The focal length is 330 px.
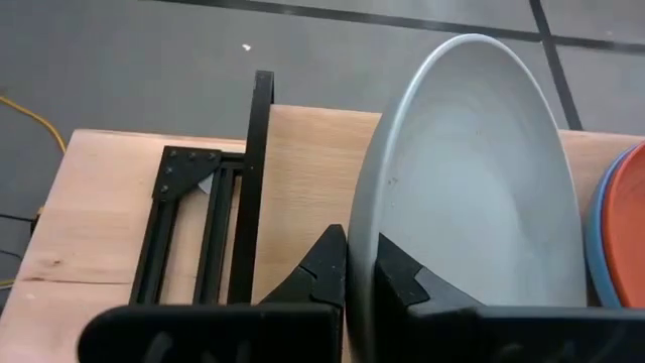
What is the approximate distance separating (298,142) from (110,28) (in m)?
1.765

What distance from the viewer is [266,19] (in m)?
1.635

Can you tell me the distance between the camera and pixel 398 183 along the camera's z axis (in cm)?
12.9

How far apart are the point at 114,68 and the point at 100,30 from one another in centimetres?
23.9

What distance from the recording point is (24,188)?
1184mm

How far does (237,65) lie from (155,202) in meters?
1.329

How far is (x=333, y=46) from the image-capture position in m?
1.612

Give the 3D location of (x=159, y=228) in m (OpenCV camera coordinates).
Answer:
(-0.163, 0.044, 0.322)

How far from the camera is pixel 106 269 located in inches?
12.39

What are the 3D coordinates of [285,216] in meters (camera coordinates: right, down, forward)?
(-0.024, 0.020, 0.202)

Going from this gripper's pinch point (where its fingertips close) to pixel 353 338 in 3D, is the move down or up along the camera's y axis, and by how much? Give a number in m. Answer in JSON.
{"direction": "down", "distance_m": 0.020}

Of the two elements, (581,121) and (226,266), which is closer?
(226,266)

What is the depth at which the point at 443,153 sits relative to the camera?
15.0cm

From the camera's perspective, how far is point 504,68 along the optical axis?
0.159 metres

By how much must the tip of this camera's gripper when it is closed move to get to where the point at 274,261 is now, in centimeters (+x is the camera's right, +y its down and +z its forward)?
(-3.9, 2.6, 8.2)

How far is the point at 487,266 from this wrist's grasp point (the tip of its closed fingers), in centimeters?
9.4

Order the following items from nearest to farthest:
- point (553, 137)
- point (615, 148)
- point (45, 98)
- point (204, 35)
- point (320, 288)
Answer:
point (320, 288) < point (553, 137) < point (615, 148) < point (45, 98) < point (204, 35)

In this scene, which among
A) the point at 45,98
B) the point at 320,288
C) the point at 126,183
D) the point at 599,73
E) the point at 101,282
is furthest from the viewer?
the point at 599,73

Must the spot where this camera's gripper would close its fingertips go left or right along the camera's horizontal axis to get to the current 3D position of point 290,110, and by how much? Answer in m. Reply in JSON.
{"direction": "left", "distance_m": 0.034}

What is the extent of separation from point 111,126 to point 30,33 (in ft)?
2.097

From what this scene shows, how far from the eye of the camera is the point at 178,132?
4.396 feet

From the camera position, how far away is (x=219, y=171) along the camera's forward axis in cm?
34.8

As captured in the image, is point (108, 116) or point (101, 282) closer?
point (101, 282)

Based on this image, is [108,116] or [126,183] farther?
[108,116]

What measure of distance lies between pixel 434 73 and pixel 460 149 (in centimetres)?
4.3

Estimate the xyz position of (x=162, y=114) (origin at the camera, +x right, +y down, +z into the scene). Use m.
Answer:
(-0.681, -0.294, 1.366)

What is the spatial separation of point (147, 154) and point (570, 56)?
2222 millimetres
